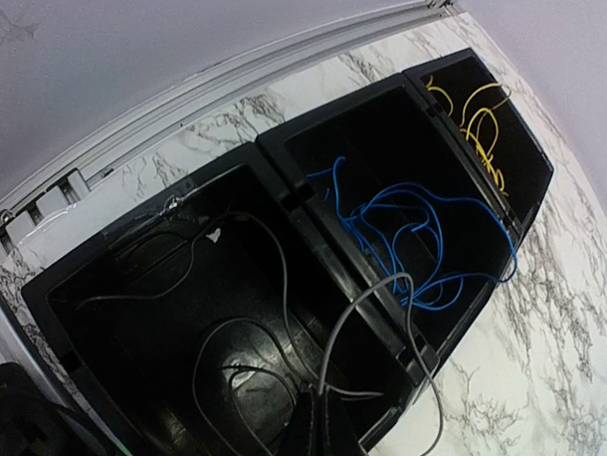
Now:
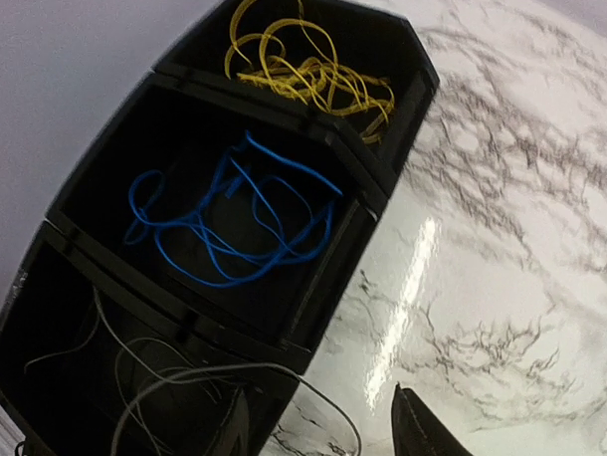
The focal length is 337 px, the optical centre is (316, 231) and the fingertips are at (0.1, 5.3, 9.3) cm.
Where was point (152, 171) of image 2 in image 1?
[344, 157]
